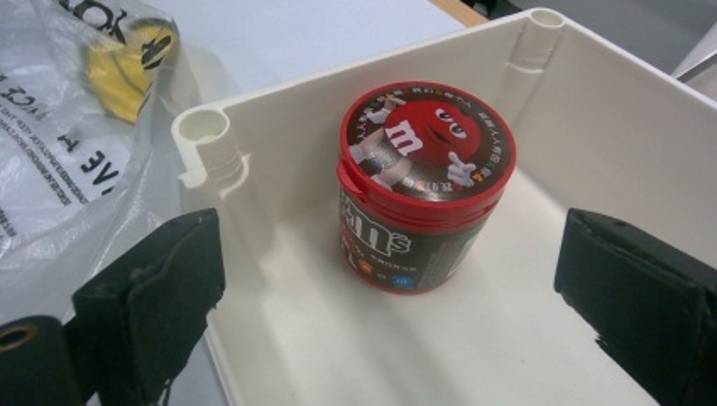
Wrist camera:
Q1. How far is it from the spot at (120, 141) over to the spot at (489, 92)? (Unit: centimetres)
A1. 21.9 centimeters

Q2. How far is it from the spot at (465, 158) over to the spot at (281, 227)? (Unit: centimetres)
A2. 10.4 centimeters

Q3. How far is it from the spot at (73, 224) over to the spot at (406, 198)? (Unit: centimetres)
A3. 12.8 centimeters

